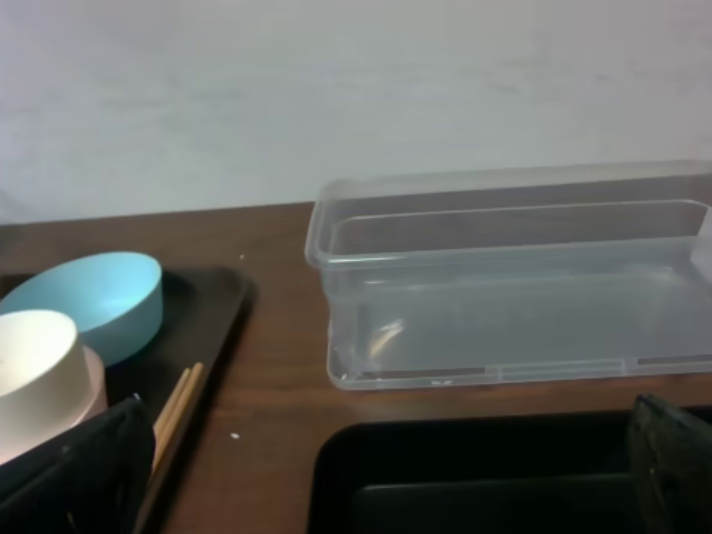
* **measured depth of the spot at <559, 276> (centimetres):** 28.9
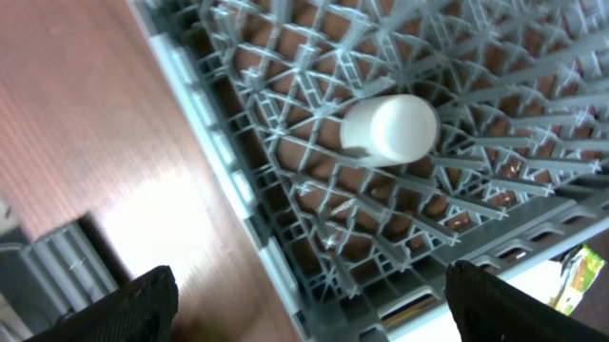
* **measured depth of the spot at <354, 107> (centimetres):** 31.3
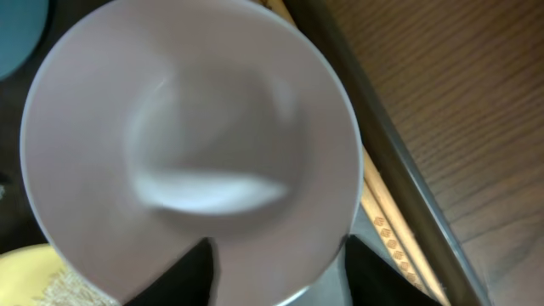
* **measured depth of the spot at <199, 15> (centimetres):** 10.4
